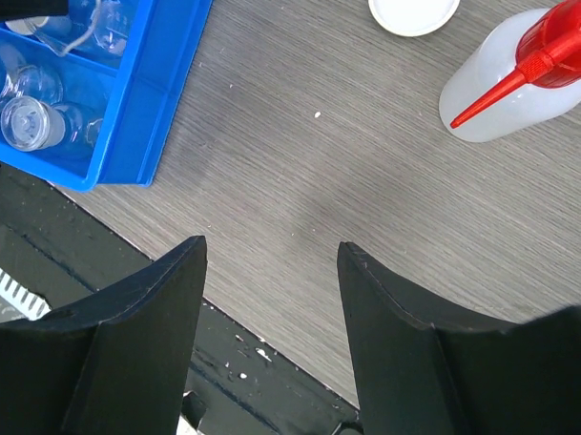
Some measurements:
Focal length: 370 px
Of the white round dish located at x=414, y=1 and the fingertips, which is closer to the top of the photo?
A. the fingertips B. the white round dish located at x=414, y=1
B
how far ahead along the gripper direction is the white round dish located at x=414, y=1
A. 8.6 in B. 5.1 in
A
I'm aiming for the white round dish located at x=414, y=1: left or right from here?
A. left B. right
B
